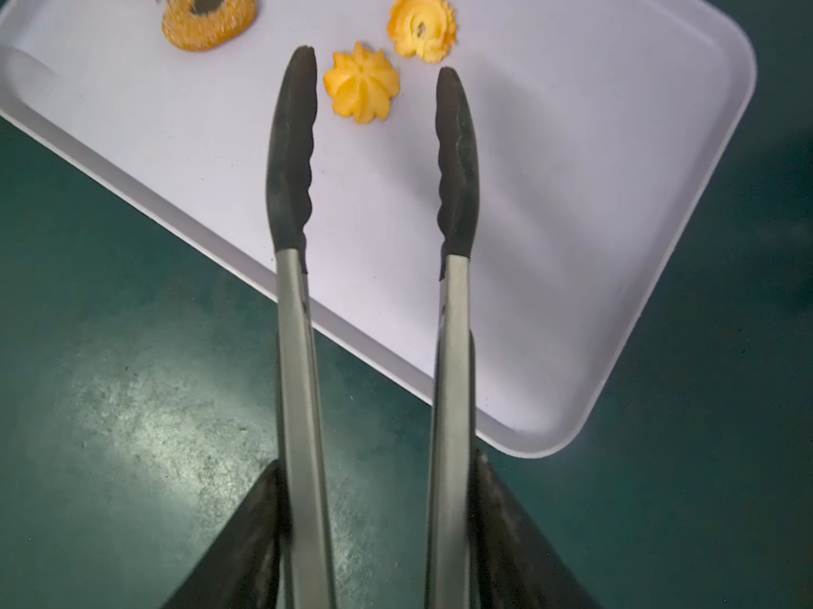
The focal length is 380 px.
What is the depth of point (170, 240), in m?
0.22
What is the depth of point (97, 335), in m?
0.22
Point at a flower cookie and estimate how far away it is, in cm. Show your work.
Position in the image: (361, 86)
Opposite edges: (345, 117), (376, 51)
Span in the image = √((376 − 345)² + (117 − 51)²) = 73 px
Real span ≈ 4.1 cm
Distance from the camera = focal length × real span / span in the image = 380 × 4.1 / 73 = 21.3 cm
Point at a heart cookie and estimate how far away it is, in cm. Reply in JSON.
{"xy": [209, 13], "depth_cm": 22.8}
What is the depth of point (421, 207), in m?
0.23
